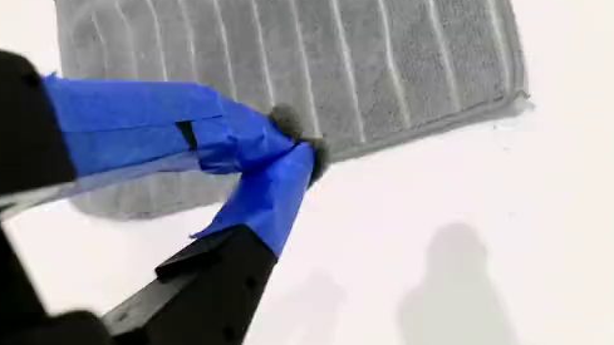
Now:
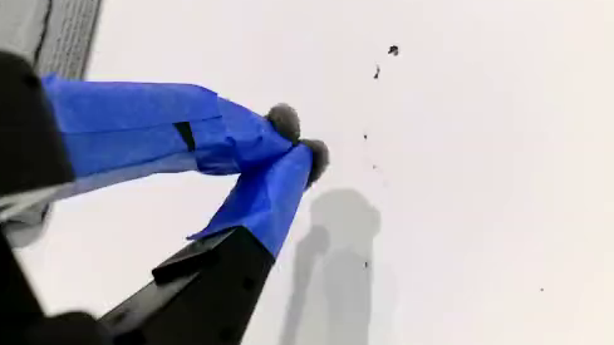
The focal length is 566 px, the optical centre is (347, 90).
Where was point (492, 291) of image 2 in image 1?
[590, 236]
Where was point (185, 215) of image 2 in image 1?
[345, 183]
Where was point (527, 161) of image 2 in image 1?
[611, 152]
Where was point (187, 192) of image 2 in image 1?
[343, 166]
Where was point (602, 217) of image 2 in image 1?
out of view
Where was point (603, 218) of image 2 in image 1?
out of view
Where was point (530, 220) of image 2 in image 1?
out of view
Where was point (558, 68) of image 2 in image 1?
out of view
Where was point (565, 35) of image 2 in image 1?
out of view
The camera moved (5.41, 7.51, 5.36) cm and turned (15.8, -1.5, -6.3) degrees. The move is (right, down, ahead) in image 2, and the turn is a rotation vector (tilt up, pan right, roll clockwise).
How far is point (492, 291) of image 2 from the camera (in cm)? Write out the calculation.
Same point in image 1: (590, 236)
Lens distortion: small
Without the rotation = (590, 236) rotated by (-15.8, 1.5, 6.3) degrees = (611, 455)
Shift in y = 455 - 291 = 164 px
Pixels from centre = 455 - 90 = 365 px
Depth = (focal length * move down - pixels from centre * move ahead) / shift = (566 * 7.51 - 365 * 5.36) / 164 = (4250.66 - 1956.4) / 164 = 2294.26 / 164 = 14.0 cm
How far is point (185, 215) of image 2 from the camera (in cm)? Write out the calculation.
Same point in image 1: (345, 183)
Lens distortion: small
Without the rotation = (345, 183) rotated by (-15.8, 1.5, 6.3) degrees = (340, 355)
Shift in x = 340 - 185 = 155 px
Pixels from centre = 340 - 347 = -7 px
Depth = (focal length * move right - pixels from centre * move ahead) / shift = (566 * 5.41 - (-7) * 5.36) / 155 = (3062.06 - (-37.52)) / 155 = 3099.58 / 155 = 20.0 cm
